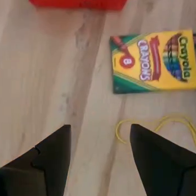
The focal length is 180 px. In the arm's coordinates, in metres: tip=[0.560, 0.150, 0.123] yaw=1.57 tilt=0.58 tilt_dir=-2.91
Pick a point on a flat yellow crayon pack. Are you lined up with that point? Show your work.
Flat yellow crayon pack: at (160, 61)
Spot straight below the gripper: (105, 134)
Offset right in the image ≈ 0.065 m
Offset up in the image ≈ 0.083 m
Image right, in the arm's axes = (cos(yaw), sin(yaw)) = (cos(1.57), sin(1.57)) = (0.001, 1.000)
Image up, in the arm's axes = (-sin(yaw), cos(yaw)) = (-1.000, 0.001)
Move = offset right * image right + offset up * image up = 0.065 * (0.001, 1.000) + 0.083 * (-1.000, 0.001) = (-0.083, 0.065) m
Target = tip + move = (0.560, 0.150) + (-0.083, 0.065) = (0.477, 0.215) m
Distance to move = sqrt((-0.083)^2 + 0.065^2) = 0.105 m
Lined up (within 0.02 m)? 0.105 >= 0.02, so no
